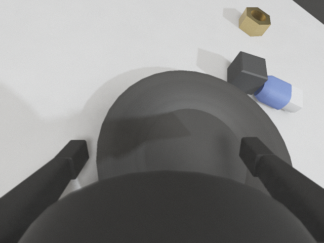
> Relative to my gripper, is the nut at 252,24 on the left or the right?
Right, as far as I can tell.
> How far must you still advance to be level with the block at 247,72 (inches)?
2.6in forward.
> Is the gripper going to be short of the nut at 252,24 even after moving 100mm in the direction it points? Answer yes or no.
Yes.
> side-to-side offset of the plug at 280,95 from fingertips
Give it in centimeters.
Looks like 10.7cm to the right.
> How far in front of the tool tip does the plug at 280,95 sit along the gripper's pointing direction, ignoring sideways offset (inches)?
That'd be 2.5in.
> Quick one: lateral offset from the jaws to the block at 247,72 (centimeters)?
Roughly 7.4cm to the right.
